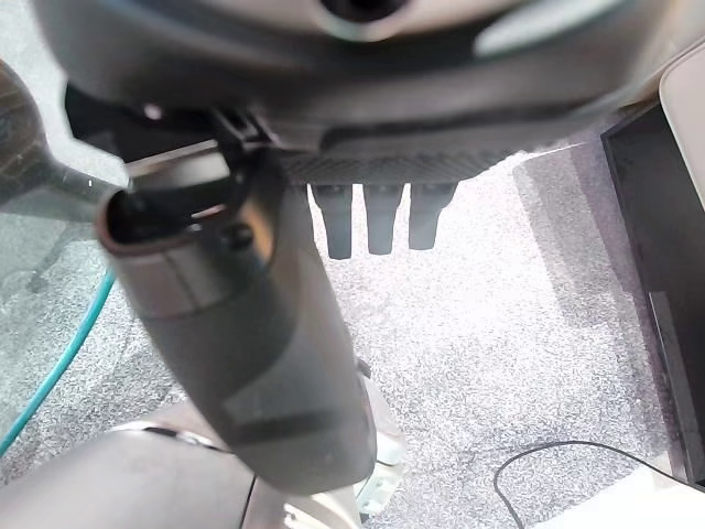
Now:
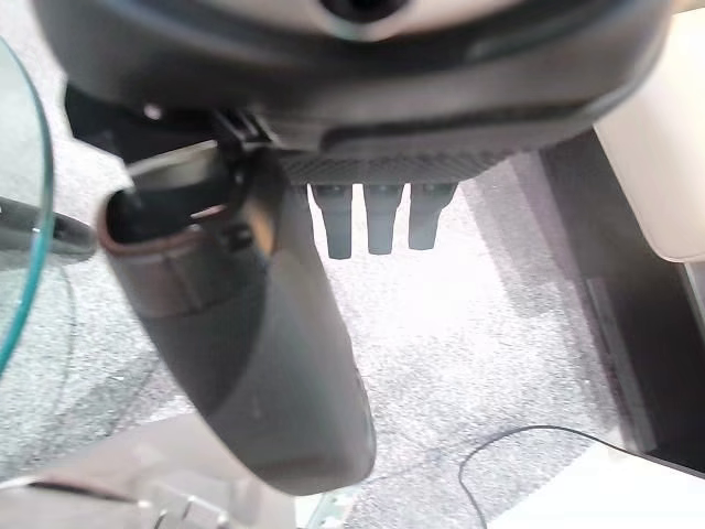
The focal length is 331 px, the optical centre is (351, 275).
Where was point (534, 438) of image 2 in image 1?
[575, 453]
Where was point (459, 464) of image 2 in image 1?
[493, 470]
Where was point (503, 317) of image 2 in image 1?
[552, 325]
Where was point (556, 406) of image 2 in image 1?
[602, 422]
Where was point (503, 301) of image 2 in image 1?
[553, 308]
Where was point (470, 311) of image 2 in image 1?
[517, 315]
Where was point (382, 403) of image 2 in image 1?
[417, 400]
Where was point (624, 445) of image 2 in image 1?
[671, 471]
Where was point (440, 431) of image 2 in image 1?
[474, 434]
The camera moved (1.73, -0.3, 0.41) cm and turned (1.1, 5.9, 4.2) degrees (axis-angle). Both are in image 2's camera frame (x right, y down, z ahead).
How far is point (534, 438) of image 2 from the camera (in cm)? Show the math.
Same point in image 1: (575, 453)
Lens distortion: small
Without the rotation = (575, 453) rotated by (-1.1, -5.9, -4.2) degrees = (542, 435)
Shift in x = 542 - 534 = 8 px, too small to triangulate
Depth ≈ 64.3 cm
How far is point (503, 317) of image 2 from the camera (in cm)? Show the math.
Same point in image 1: (552, 325)
Lens distortion: small
Without the rotation = (552, 325) rotated by (-1.1, -5.9, -4.2) degrees = (512, 316)
Shift in x = 512 - 503 = 9 px, too small to triangulate
Depth ≈ 66.4 cm
